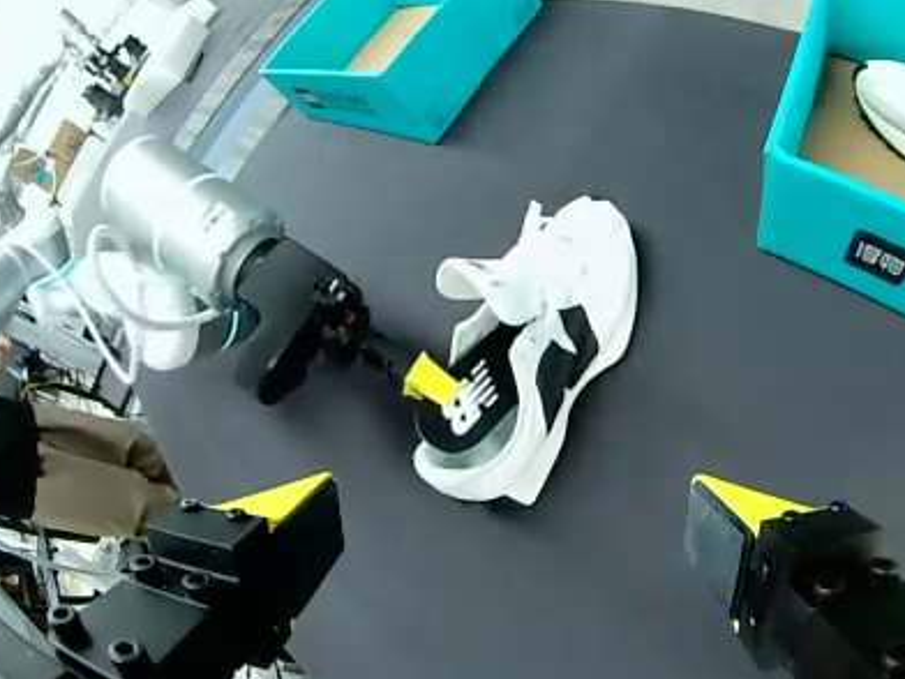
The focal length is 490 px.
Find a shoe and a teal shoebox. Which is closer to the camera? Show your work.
Shoe: at (550, 326), depth ~ 36.6 cm
Teal shoebox: at (370, 45), depth ~ 81.2 cm
Depths: 36.6 < 81.2
Closer: shoe
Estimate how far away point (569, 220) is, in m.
0.433
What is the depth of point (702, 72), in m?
0.501
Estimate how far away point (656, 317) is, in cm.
42.7
